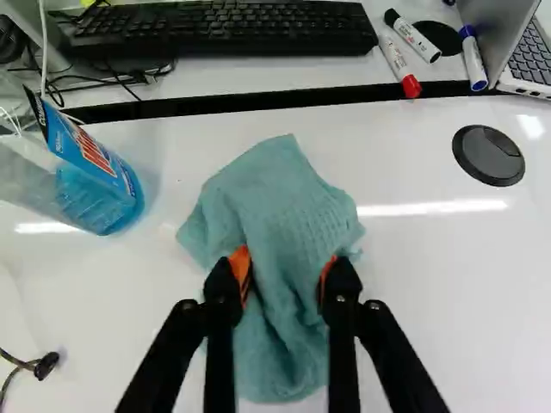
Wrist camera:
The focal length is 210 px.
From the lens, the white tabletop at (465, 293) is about 7.7 inches away.
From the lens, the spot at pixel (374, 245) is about 8.4 inches away.
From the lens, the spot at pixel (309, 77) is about 11.4 inches away.
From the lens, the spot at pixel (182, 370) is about 4.1 inches away.
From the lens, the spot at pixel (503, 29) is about 9.2 inches away.
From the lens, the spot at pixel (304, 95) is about 11.2 inches away.
